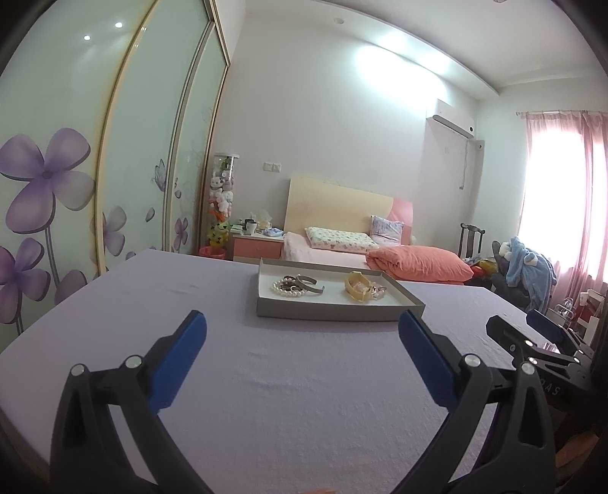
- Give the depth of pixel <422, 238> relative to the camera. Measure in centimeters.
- It's 276.4 cm away.
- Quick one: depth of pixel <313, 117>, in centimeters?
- Roughly 221.2 cm from the viewpoint.
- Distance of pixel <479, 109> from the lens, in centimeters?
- It's 236.6 cm away.
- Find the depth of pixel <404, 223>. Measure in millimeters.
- Maybe 2564 mm.
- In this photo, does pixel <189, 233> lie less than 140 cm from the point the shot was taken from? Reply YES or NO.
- NO.
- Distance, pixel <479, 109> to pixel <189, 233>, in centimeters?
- Estimated: 434.1 cm.
